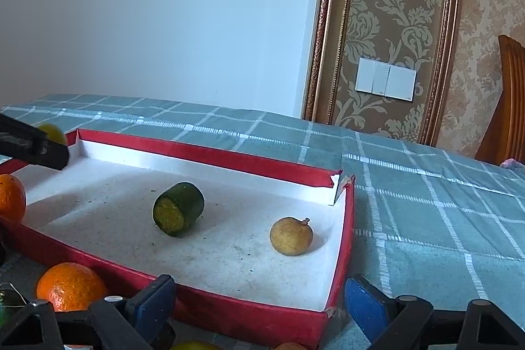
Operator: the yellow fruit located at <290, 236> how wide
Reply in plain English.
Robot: To grasp the yellow fruit located at <290, 236>, the gripper must open about 3.1 centimetres.
